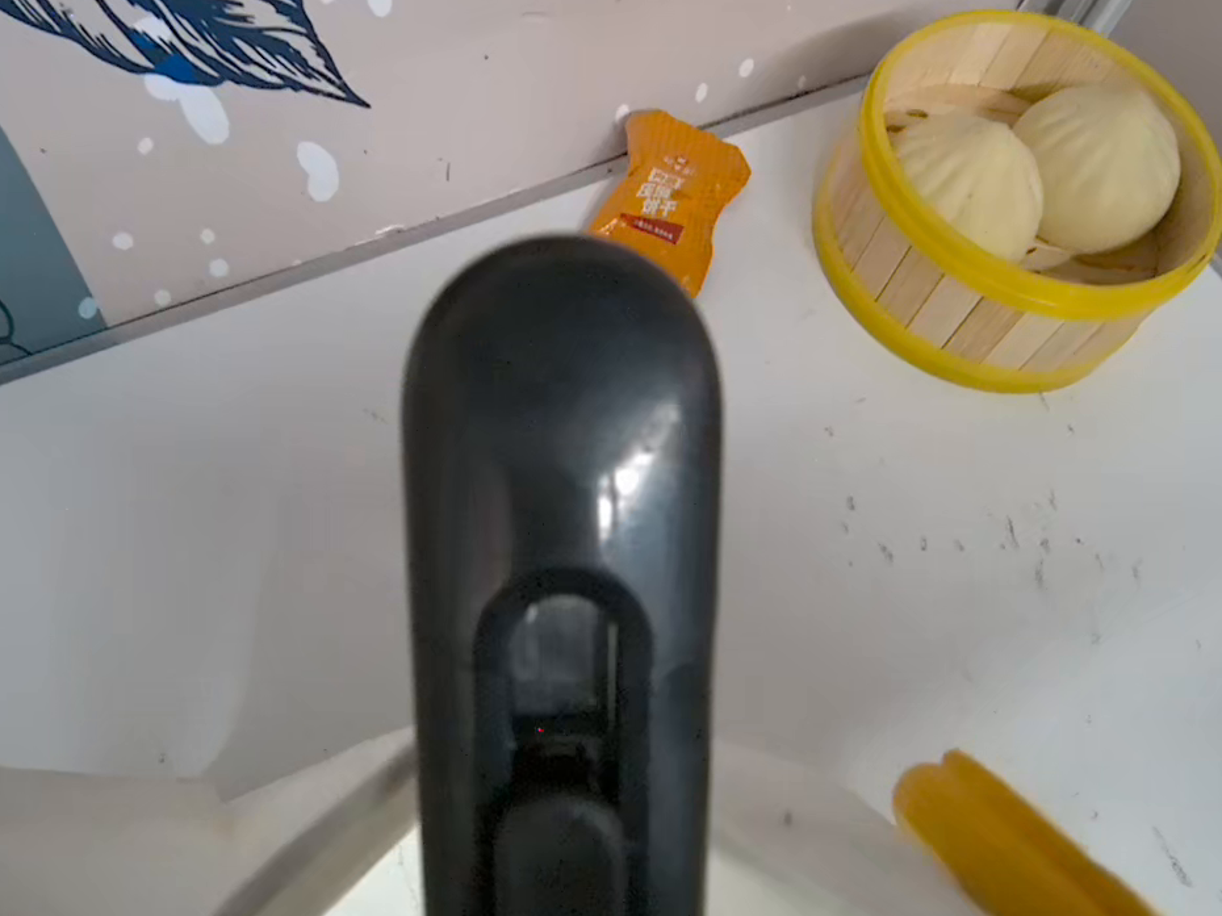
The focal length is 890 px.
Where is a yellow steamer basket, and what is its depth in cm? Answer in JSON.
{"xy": [1005, 329], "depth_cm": 38.0}
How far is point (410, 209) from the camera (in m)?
0.449
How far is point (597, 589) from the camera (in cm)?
7.3
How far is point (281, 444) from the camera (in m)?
0.375
